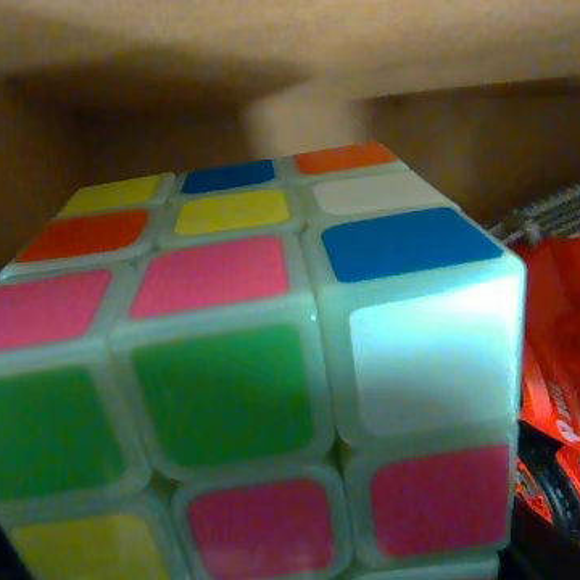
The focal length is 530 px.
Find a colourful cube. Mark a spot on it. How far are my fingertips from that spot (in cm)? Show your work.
Where the fingertips would meet: at (270, 475), depth: about 9.5 cm
Colourful cube: at (13, 384), depth: about 4.9 cm
Forward = object depth - fingertip depth = 4.9 - 9.5 = -4.6 cm
Right of the fingertips: about -2.4 cm
Down from the fingertips: about -2.5 cm
Distance = sqrt(forward^2 + right^2 + down^2) = sqrt((-4.6)^2 + (-2.4)^2 + (-2.5)^2) = 5.8 cm
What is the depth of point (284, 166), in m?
0.092
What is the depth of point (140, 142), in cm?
14.8
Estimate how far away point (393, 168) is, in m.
0.082
